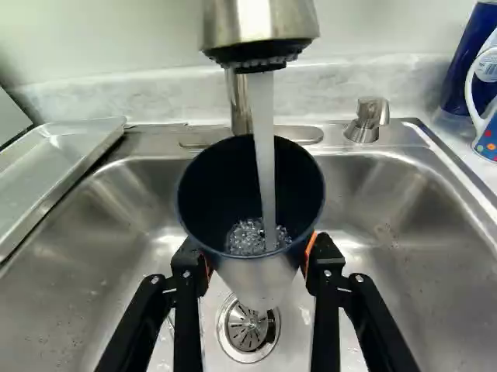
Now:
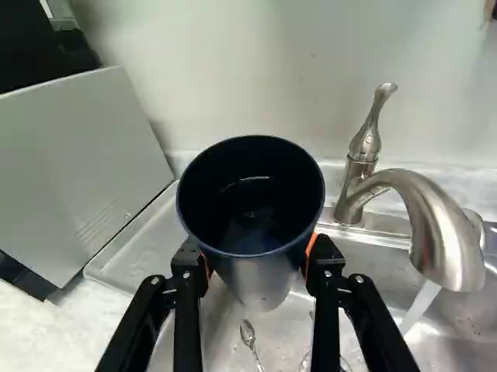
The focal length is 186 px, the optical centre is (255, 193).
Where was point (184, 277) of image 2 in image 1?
on the gripper
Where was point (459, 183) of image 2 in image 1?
[366, 73]
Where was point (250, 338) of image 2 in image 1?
hidden
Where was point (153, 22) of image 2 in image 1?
out of view
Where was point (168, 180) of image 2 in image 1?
[24, 126]
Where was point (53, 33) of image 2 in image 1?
out of view
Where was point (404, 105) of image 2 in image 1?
out of view
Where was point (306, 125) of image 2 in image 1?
[178, 12]
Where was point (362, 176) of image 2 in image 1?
hidden
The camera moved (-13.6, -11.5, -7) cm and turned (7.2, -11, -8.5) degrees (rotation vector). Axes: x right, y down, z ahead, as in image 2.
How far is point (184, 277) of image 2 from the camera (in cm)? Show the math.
In image 1: it moves with the camera, so can't triangulate
Depth by eye ≈ 11.9 cm
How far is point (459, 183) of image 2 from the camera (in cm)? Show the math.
In image 1: (366, 73)
Lens distortion: too large to triangulate
Depth by eye ≈ 36.8 cm
